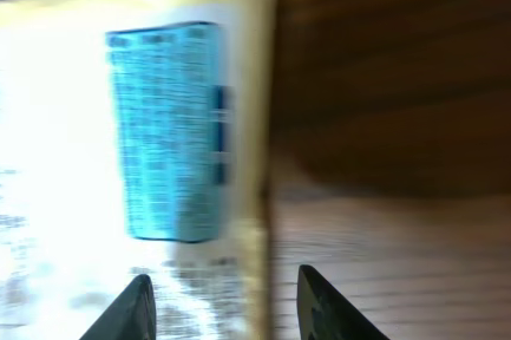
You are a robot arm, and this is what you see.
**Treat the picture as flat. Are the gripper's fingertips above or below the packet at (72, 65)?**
Below

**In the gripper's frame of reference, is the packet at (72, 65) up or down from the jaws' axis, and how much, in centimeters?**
Up by 4.8 centimeters

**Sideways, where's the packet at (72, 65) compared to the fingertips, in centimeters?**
Left by 4.9 centimeters

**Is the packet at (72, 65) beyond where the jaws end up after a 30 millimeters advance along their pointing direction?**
Yes

